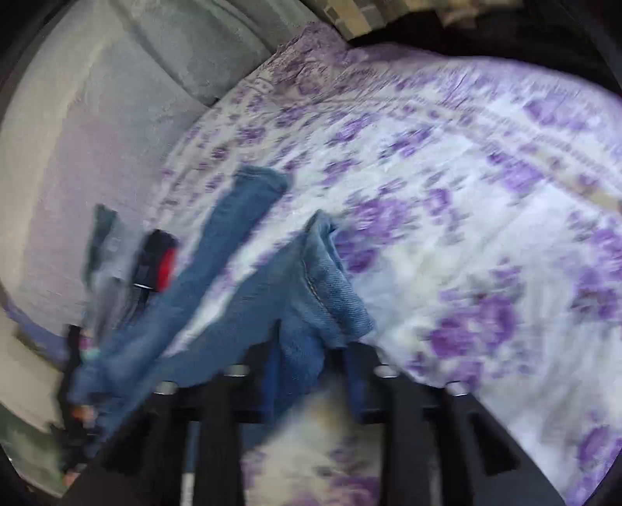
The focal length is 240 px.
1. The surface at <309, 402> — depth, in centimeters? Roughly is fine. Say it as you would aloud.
Ten centimetres.
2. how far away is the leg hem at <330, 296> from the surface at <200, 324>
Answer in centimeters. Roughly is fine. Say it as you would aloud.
Seventeen centimetres.
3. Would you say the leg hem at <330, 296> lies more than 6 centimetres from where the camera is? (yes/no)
Yes.
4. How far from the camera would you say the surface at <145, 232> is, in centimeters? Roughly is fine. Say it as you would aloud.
Forty-two centimetres.
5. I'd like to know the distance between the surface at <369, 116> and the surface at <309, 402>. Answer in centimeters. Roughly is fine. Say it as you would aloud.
Twenty-eight centimetres.
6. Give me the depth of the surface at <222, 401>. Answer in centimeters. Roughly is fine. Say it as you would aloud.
Six centimetres.
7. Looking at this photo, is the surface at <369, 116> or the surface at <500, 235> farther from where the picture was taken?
The surface at <369, 116>.
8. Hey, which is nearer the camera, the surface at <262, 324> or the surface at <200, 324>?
The surface at <262, 324>.
